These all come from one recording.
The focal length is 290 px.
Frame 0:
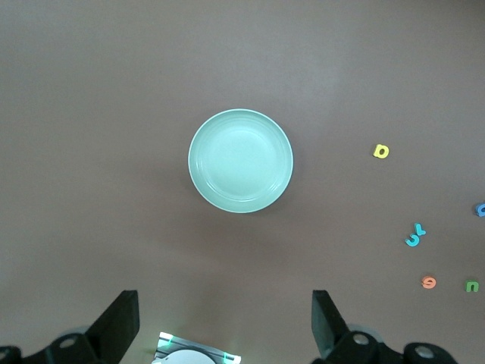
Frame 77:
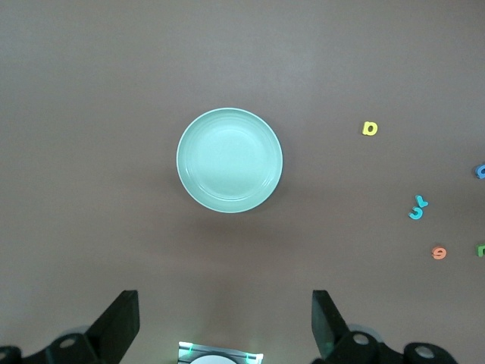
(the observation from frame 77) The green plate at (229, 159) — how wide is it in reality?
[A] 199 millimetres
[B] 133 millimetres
A
